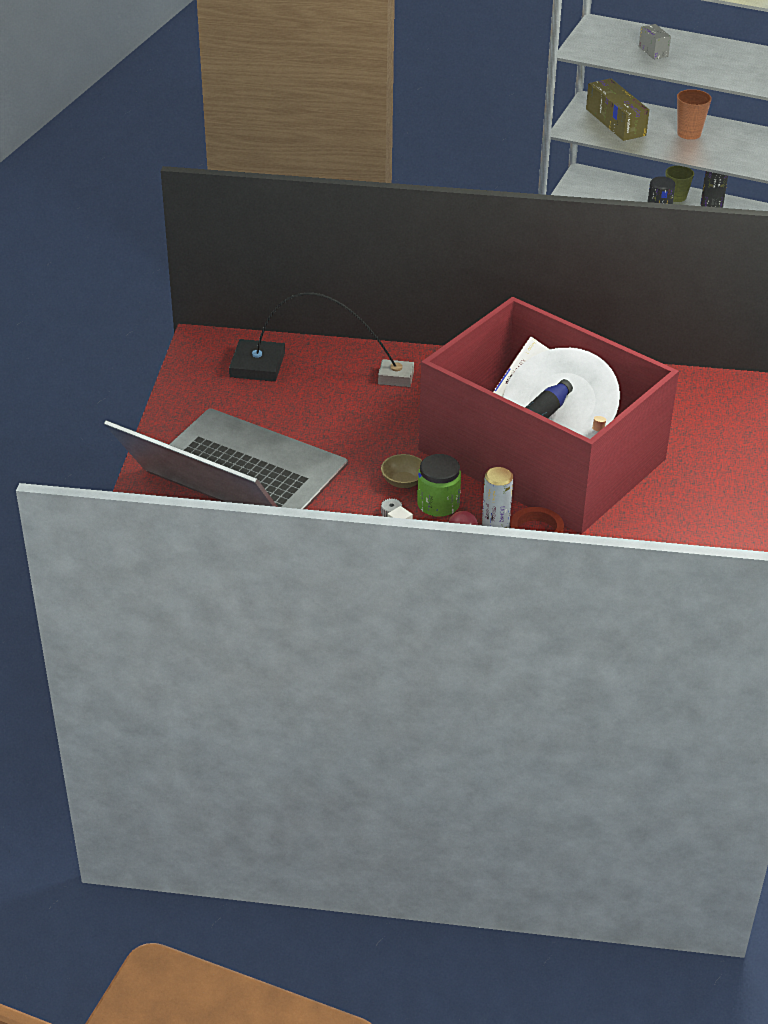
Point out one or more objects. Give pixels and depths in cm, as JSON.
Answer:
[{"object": "bowl", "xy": [401, 470], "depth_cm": 341.1}, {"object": "can", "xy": [497, 497], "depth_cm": 320.3}]

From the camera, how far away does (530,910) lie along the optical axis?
130.56 inches

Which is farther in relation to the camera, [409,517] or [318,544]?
[409,517]

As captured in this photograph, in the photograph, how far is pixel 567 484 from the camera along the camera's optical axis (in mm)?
3233

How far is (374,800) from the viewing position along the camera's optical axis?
3163 mm

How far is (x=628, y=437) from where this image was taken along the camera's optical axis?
3256mm

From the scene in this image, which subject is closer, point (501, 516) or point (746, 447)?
point (501, 516)

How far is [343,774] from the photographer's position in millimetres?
3127

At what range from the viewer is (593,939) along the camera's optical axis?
3350 mm

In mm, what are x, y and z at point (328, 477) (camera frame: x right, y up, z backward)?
(-110, 68, -3381)

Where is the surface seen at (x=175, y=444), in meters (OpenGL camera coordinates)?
(-0.422, 0.136, -3.456)

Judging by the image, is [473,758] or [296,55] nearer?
[473,758]

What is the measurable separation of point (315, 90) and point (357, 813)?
7.155 ft

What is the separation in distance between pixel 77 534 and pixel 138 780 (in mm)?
612

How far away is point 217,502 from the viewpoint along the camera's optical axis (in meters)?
2.759

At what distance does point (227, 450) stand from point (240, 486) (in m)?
0.289

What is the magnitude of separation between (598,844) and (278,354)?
124.7 centimetres

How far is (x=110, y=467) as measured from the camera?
14.603ft
